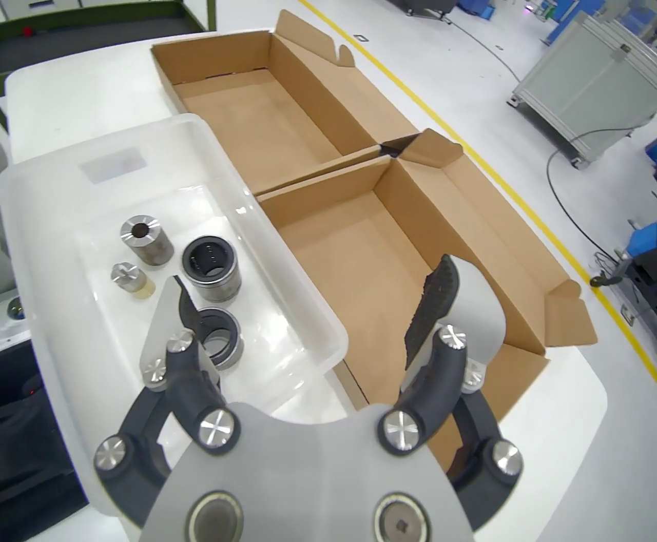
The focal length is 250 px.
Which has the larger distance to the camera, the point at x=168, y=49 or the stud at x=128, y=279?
The point at x=168, y=49

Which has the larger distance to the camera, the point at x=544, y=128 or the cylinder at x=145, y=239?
The point at x=544, y=128

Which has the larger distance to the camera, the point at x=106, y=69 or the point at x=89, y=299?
The point at x=106, y=69

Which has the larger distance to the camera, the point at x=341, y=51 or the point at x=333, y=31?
The point at x=333, y=31

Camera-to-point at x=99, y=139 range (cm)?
Around 23 cm

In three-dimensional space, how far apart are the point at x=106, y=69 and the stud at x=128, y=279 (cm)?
Around 44 cm

